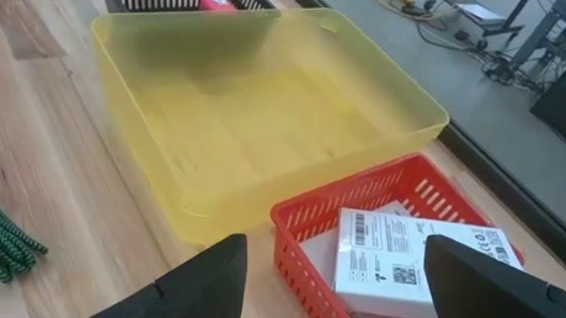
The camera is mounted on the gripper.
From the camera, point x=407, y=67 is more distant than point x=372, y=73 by 2056 mm.
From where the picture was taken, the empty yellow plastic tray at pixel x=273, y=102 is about 406 mm away.
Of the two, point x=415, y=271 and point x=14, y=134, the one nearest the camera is point x=415, y=271.
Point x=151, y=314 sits 62 mm from the camera.
